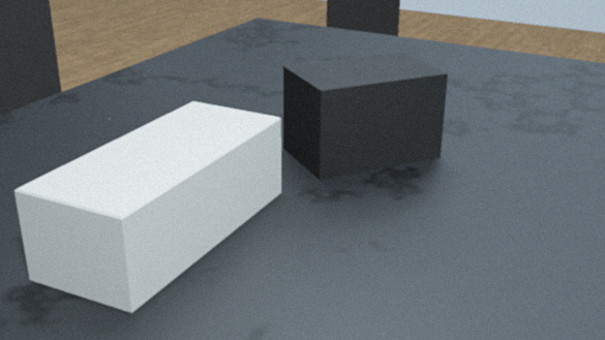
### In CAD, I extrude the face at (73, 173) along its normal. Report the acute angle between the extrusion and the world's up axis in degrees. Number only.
0

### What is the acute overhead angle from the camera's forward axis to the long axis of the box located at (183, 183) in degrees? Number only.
27

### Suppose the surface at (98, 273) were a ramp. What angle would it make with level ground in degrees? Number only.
90

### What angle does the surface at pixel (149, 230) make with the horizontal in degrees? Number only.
90

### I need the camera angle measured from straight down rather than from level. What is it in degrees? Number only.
66

